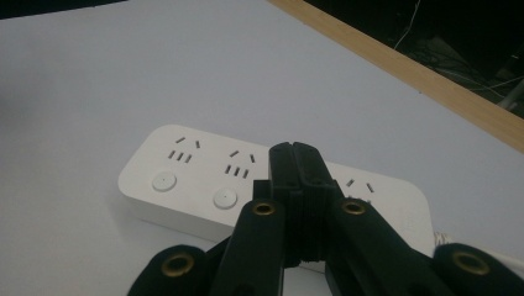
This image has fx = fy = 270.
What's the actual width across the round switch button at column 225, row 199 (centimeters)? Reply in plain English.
I'd estimate 1.5 cm.
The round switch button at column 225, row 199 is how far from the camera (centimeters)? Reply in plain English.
Looks like 16.8 cm.
